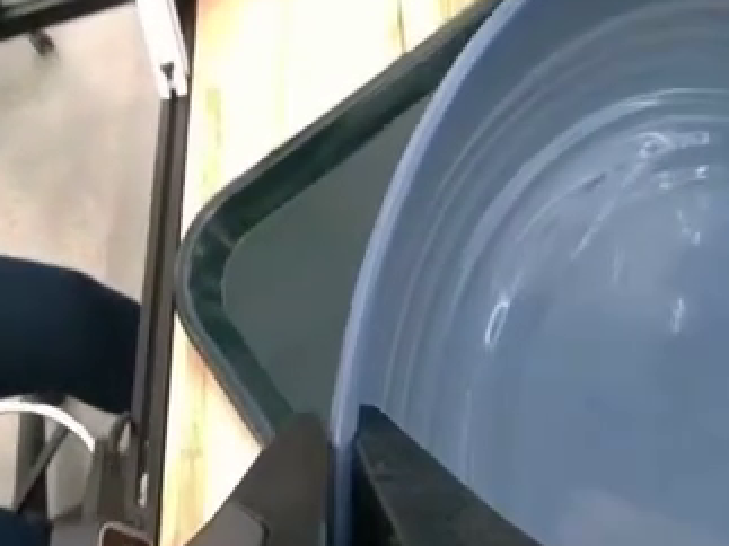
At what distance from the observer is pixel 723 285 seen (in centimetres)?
15.9

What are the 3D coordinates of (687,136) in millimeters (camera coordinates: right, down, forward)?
(64, -27, 161)

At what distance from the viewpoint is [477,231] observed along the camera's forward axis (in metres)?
0.142

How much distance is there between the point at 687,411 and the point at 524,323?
38 millimetres

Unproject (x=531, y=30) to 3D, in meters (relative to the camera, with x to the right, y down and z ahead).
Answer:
(0.027, -0.040, 0.130)

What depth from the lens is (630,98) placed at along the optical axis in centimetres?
15.5

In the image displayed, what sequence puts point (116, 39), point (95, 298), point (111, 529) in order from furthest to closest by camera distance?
point (116, 39)
point (95, 298)
point (111, 529)

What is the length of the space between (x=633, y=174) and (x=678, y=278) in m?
0.023

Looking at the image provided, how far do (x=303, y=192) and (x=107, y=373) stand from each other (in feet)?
1.562

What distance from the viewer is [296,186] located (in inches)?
16.58

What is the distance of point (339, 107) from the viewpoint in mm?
425

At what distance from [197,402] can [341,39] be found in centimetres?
25.2

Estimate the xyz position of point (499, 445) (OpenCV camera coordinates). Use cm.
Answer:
(2.5, 3.3, 14.4)

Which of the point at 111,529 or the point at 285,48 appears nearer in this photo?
the point at 111,529

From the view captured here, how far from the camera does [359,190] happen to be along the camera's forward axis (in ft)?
1.362

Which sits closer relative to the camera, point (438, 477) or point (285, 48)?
point (438, 477)

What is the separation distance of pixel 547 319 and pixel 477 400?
0.072ft

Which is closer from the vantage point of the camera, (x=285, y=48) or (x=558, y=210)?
(x=558, y=210)

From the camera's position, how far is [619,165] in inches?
6.16

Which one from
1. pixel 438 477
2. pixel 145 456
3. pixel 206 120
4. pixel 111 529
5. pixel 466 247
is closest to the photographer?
pixel 438 477

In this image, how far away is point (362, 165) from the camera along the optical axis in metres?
0.424

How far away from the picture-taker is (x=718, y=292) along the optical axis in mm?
158

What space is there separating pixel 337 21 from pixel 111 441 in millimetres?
305
